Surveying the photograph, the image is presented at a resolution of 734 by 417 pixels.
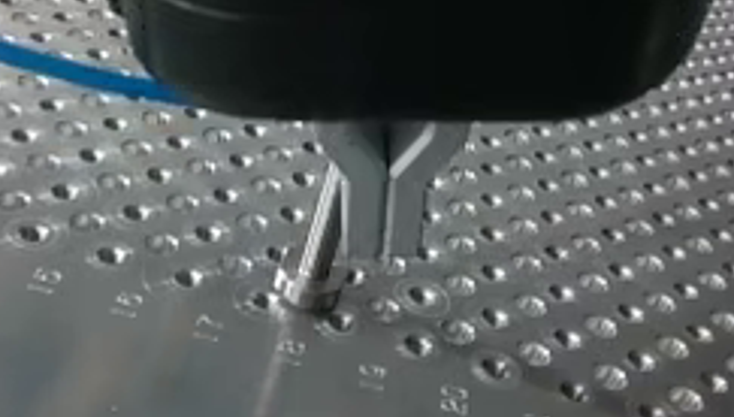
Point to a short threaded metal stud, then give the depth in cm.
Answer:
(312,255), 22.7 cm

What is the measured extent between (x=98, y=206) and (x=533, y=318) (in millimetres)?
121

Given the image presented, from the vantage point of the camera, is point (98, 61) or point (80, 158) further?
point (98, 61)

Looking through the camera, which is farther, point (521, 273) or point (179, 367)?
point (521, 273)

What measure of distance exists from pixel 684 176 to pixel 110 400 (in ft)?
0.782

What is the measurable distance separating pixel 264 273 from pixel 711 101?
26.4 cm

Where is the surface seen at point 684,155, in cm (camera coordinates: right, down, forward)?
(12.2, -2.1, 36.4)

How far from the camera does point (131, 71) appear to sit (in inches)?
11.99

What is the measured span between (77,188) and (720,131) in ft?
0.892

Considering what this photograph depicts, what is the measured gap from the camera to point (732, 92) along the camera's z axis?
0.439m

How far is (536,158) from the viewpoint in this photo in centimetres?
33.0

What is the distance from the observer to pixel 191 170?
0.270m

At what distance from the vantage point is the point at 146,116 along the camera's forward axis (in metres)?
0.285

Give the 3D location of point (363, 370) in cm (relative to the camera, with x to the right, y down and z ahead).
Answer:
(-0.1, 3.9, 22.0)

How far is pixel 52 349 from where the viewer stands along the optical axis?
0.651ft

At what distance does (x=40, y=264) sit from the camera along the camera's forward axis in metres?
0.219

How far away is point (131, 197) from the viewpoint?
0.815ft

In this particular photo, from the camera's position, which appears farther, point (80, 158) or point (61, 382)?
point (80, 158)
